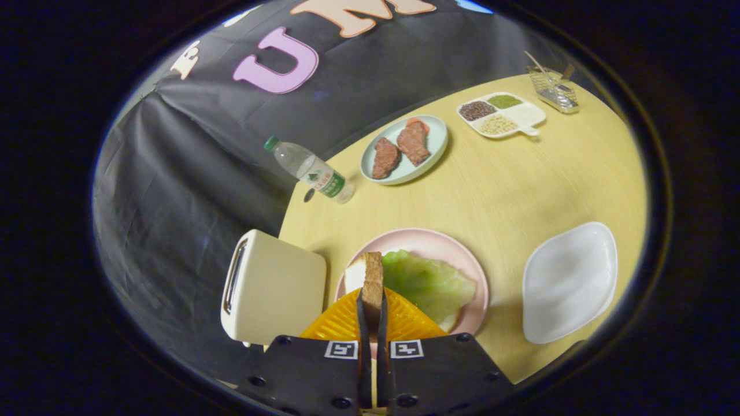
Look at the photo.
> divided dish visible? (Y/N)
Y
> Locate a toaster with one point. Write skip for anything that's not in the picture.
<273, 289>
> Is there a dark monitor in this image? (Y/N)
N
